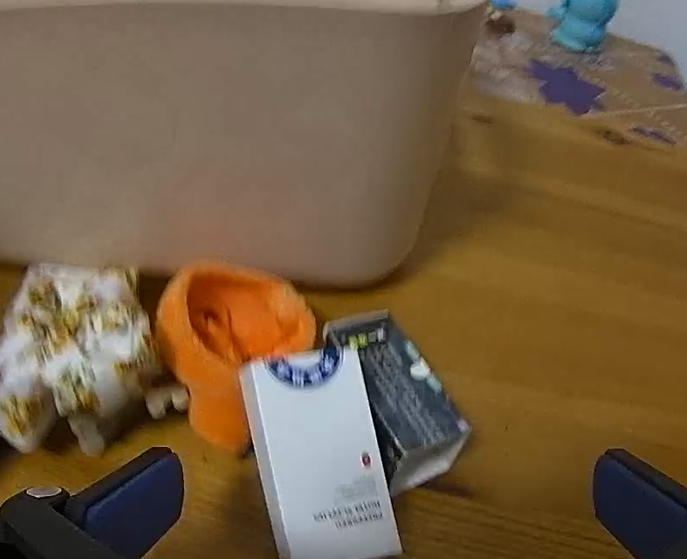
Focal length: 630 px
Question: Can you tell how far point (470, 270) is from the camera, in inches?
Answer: Roughly 10.5 inches.

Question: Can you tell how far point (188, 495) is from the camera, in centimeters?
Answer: Roughly 18.3 centimeters.

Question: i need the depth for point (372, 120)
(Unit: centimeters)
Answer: Roughly 18.3 centimeters.

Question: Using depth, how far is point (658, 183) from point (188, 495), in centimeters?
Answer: Roughly 30.3 centimeters.

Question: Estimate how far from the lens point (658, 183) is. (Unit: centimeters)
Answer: Roughly 34.0 centimeters.

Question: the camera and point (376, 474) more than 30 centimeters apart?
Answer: Nope.

